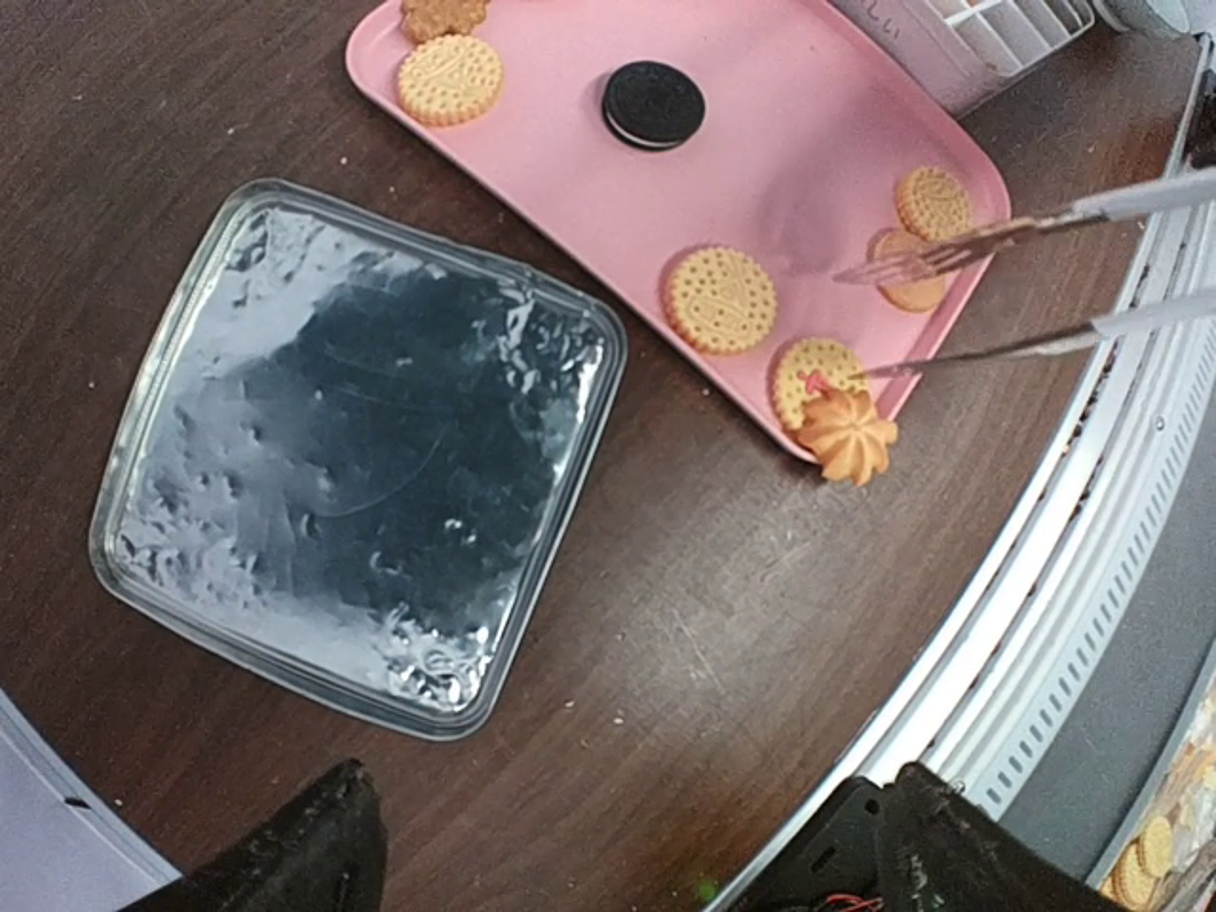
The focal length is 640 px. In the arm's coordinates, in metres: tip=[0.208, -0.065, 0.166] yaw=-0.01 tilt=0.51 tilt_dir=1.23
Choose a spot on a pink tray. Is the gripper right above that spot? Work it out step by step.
Pink tray: pixel (800, 152)
Going straight down, the gripper lands at: (560, 630)
Error right in the image ≈ 0.112 m
Error up in the image ≈ 0.220 m
Image right, in the arm's axes = (cos(yaw), sin(yaw)) = (cos(-0.01), sin(-0.01)) = (1.000, -0.010)
Image up, in the arm's axes = (-sin(yaw), cos(yaw)) = (0.010, 1.000)
Move = error right × image right + error up × image up = 0.112 × (1.000, -0.010) + 0.220 × (0.010, 1.000) = (0.114, 0.219) m
New position = tip + move = (0.208, -0.065) + (0.114, 0.219) = (0.322, 0.154) m
Length of the move = √(0.114² + 0.219²) = 0.247 m
Lined up (within 0.02 m)? 0.247 ≥ 0.02, so no
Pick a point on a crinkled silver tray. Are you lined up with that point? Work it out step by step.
Crinkled silver tray: pixel (361, 428)
Going straight down, the gripper lands at: (560, 630)
Error right in the image ≈ -0.080 m
Error up in the image ≈ 0.079 m
Image right, in the arm's axes = (cos(yaw), sin(yaw)) = (cos(-0.01), sin(-0.01)) = (1.000, -0.010)
Image up, in the arm's axes = (-sin(yaw), cos(yaw)) = (0.010, 1.000)
Move = error right × image right + error up × image up = -0.080 × (1.000, -0.010) + 0.079 × (0.010, 1.000) = (-0.079, 0.080) m
New position = tip + move = (0.208, -0.065) + (-0.079, 0.080) = (0.129, 0.015) m
Length of the move = √((-0.079)² + 0.080²) = 0.112 m
Lined up (within 0.02 m)? 0.112 ≥ 0.02, so no
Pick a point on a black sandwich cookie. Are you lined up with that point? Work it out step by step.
Black sandwich cookie: pixel (652, 103)
Going straight down, the gripper lands at: (560, 630)
Error right in the image ≈ 0.035 m
Error up in the image ≈ 0.227 m
Image right, in the arm's axes = (cos(yaw), sin(yaw)) = (cos(-0.01), sin(-0.01)) = (1.000, -0.010)
Image up, in the arm's axes = (-sin(yaw), cos(yaw)) = (0.010, 1.000)
Move = error right × image right + error up × image up = 0.035 × (1.000, -0.010) + 0.227 × (0.010, 1.000) = (0.037, 0.227) m
New position = tip + move = (0.208, -0.065) + (0.037, 0.227) = (0.245, 0.162) m
Length of the move = √(0.037² + 0.227²) = 0.230 m
Lined up (within 0.02 m)? 0.230 ≥ 0.02, so no
